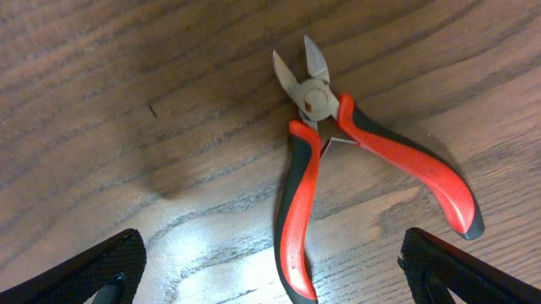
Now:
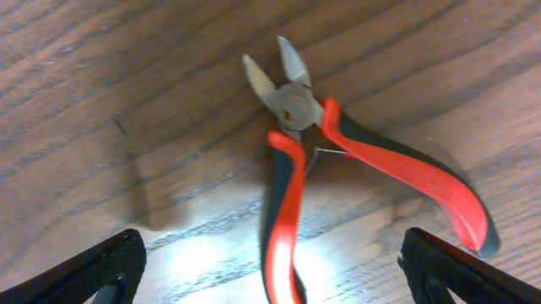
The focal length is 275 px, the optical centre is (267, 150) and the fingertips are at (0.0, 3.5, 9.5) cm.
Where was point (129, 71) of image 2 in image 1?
[164, 60]
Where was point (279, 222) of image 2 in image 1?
[294, 206]
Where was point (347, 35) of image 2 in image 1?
[363, 37]
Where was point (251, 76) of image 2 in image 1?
[277, 70]
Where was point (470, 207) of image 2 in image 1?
[461, 196]
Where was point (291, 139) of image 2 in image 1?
[309, 128]
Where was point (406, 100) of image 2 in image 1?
[411, 98]
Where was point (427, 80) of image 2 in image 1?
[430, 82]
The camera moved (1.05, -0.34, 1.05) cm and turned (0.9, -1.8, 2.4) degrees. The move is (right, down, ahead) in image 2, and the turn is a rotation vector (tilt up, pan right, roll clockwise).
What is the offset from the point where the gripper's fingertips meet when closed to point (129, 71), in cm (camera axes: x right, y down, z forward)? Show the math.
Same point in image 1: (164, 60)
Lens distortion: small
Corrected for the turn = (164, 60) rotated by (-0.9, 1.8, -2.4) degrees = (171, 70)
Shift in x = 171 - 129 = 42 px
Pixels from centre = 171 - 267 = -96 px
Depth = (focal length * move right - pixels from centre * move ahead) / shift = (275 * 1.05 - (-96) * 1.05) / 42 = (288.75 - (-100.8)) / 42 = 389.55 / 42 = 9.3 cm
Right of the camera = (x - centre x) * depth / focal length = (129 - 267) * 9.3 / 275 = -4.7 cm
Down from the camera = (y - centre y) * depth / focal length = (71 - 150) * 9.3 / 275 = -2.7 cm
From the fingertips = (right, down, depth) - fingertips = (-4.7, -2.7, 9.3) - (0.0, 3.5, 9.5) = (-4.7, -6.2, -0.2) cm
Would closing now pinch that exact spot? no
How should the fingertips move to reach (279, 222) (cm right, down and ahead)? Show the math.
Same point in image 1: (294, 206)
Lens distortion: small
Corrected for the turn = (294, 206) rotated by (-0.9, 1.8, -2.4) degrees = (305, 209)
Shift in x = 305 - 279 = 26 px
Pixels from centre = 305 - 267 = 38 px
Depth = (focal length * move right - pixels from centre * move ahead) / shift = (275 * 1.05 - 38 * 1.05) / 26 = (288.75 - 39.9) / 26 = 248.85 / 26 = 9.6 cm
Right of the camera = (x - centre x) * depth / focal length = (279 - 267) * 9.6 / 275 = 0.4 cm
Down from the camera = (y - centre y) * depth / focal length = (222 - 150) * 9.6 / 275 = 2.5 cm
From the fingertips = (right, down, depth) - fingertips = (0.4, 2.5, 9.6) - (0.0, 3.5, 9.5) = (0.4, -1.0, 0.1) cm
Would closing now pinch that exact spot? maybe
